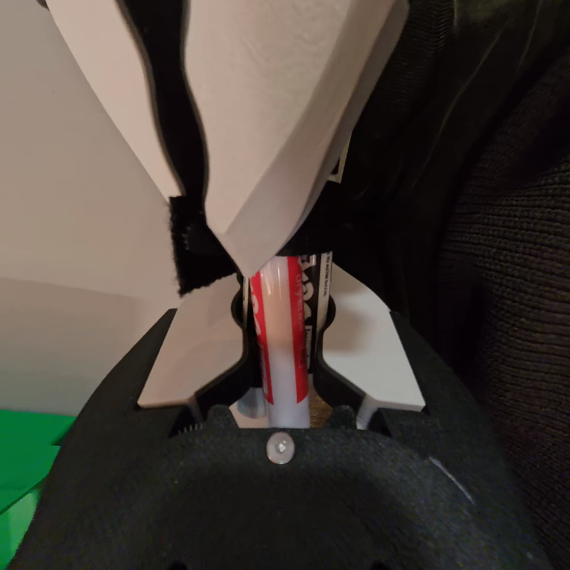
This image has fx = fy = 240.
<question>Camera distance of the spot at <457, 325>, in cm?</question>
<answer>Looks like 17.4 cm.</answer>
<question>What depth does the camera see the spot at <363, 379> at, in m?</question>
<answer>It's roughly 0.068 m from the lens.</answer>
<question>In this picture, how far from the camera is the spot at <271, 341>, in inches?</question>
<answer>I'd estimate 3.1 in.</answer>
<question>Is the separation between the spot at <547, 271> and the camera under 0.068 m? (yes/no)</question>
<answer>No.</answer>
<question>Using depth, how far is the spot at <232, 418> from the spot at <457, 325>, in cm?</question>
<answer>~18.0 cm</answer>
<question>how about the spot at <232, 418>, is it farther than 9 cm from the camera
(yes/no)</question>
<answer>No.</answer>
